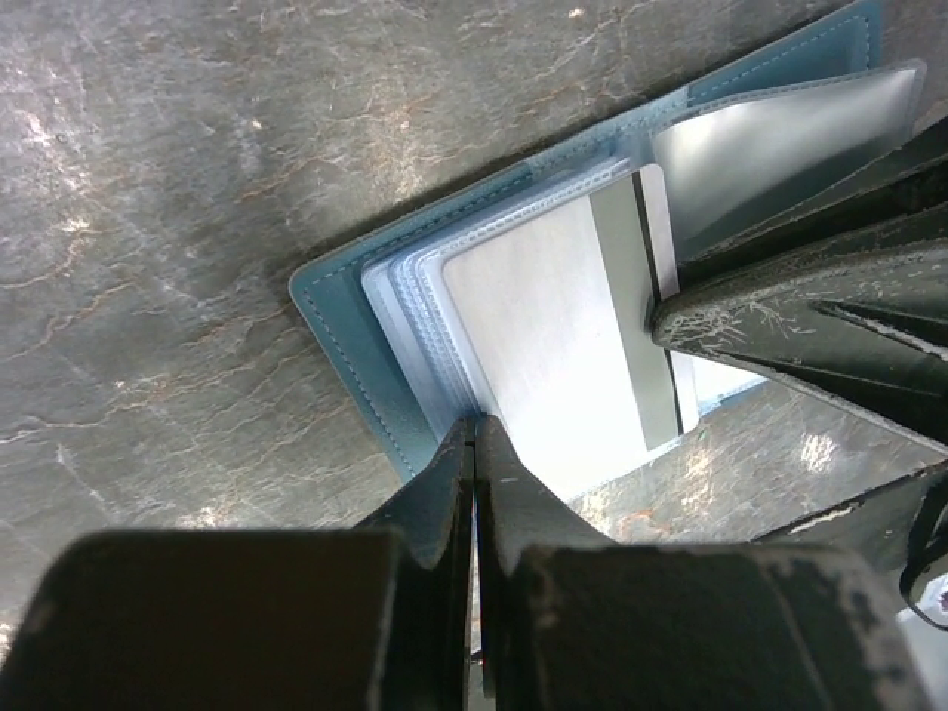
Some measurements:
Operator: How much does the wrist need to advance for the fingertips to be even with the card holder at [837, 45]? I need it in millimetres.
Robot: Depth-wise, along the approach, the card holder at [837, 45] lies in front of the fingers by 75 millimetres.
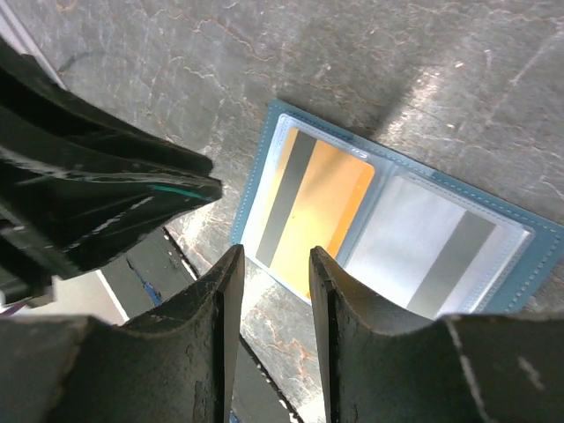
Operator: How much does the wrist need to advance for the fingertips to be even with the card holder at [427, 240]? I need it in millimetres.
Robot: Depth-wise, along the approach, the card holder at [427, 240] lies in front of the fingers by 10 millimetres.
